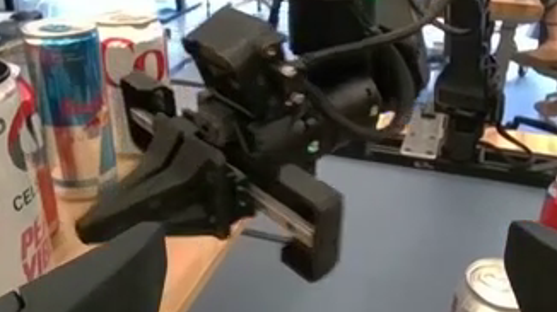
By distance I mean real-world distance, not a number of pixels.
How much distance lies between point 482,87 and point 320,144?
0.447 m

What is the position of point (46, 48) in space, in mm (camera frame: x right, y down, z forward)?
(-162, -75, 386)

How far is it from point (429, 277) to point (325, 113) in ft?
1.123

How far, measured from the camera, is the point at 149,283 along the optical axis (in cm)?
9.7

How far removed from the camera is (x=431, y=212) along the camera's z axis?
710 millimetres

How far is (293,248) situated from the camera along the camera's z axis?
0.292 meters

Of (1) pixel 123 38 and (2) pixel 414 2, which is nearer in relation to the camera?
(2) pixel 414 2

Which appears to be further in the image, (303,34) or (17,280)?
(303,34)

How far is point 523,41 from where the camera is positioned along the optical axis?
7.565ft

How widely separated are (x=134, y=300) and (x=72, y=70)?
34.1 centimetres

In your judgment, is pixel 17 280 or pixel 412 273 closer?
pixel 17 280

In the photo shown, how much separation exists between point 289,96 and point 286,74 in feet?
0.059

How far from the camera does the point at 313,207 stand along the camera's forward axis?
10.48 inches

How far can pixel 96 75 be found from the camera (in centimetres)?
41.3

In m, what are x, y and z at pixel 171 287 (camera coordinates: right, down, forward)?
(-0.069, 0.085, 0.358)

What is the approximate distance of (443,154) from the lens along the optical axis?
2.646 feet

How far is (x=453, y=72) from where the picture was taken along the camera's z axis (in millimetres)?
709
